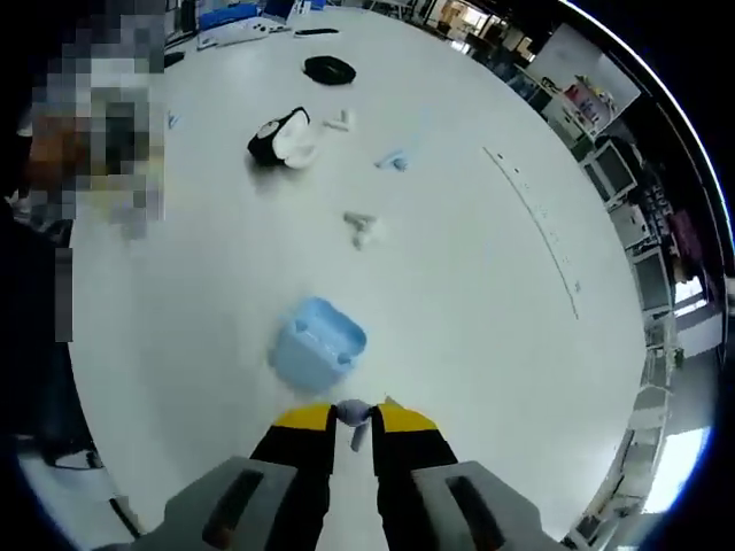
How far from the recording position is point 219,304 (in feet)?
0.50

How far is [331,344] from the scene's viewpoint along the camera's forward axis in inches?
5.51

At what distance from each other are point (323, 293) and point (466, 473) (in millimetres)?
143

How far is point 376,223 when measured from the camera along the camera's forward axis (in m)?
0.18

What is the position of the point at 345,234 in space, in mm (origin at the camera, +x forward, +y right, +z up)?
(187, -10, 44)

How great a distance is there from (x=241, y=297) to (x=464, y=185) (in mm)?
251

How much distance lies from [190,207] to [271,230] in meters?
0.08

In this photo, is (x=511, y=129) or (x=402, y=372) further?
(x=511, y=129)

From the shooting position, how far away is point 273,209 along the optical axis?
18.0 cm

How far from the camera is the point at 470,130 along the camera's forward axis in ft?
0.93

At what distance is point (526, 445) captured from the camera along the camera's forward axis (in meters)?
0.17

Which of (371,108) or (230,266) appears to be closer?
(230,266)

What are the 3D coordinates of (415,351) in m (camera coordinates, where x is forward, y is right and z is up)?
(0.173, 0.042, -0.045)

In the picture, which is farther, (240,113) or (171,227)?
(240,113)

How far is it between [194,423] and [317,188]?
0.21 metres

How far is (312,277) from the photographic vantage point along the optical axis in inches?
6.78

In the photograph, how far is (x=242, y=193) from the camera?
17.9 centimetres

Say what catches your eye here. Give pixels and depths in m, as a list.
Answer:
- open blue case (316,342): 0.132 m
- small purple earbud (354,413): 0.113 m
- black case (283,138): 0.164 m
